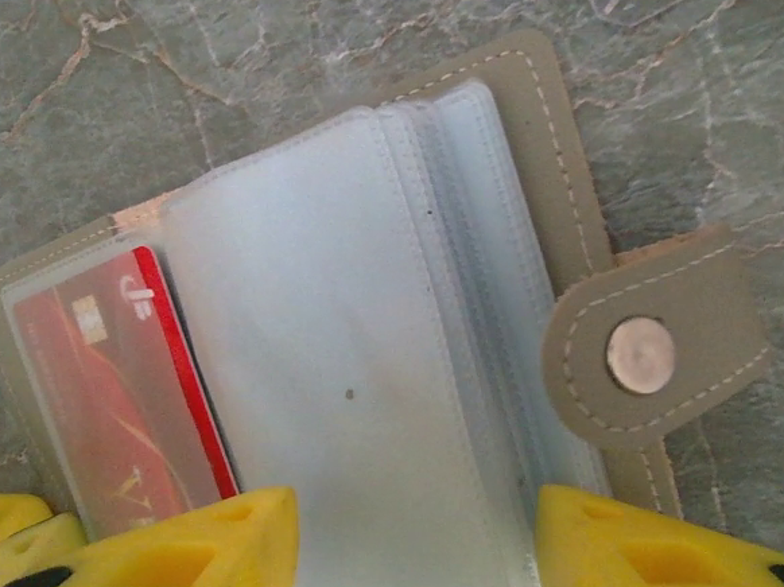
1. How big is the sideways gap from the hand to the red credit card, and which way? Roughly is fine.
7 cm to the left
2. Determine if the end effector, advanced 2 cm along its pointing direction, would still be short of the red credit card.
Yes
